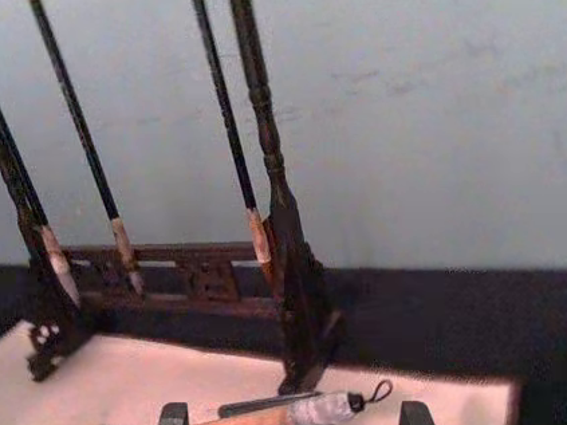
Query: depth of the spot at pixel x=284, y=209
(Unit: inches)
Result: 13.2 inches
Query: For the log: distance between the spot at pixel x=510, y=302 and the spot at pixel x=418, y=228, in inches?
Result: 4.2 inches
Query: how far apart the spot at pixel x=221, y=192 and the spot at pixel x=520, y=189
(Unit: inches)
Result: 11.5 inches
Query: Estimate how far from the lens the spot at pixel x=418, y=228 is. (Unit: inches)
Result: 19.1 inches
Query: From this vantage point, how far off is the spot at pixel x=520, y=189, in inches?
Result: 17.2 inches
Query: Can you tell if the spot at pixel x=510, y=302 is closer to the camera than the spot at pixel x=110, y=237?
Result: Yes
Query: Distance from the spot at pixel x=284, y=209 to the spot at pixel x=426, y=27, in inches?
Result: 7.7 inches
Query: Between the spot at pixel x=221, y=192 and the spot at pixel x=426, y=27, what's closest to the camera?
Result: The spot at pixel x=426, y=27
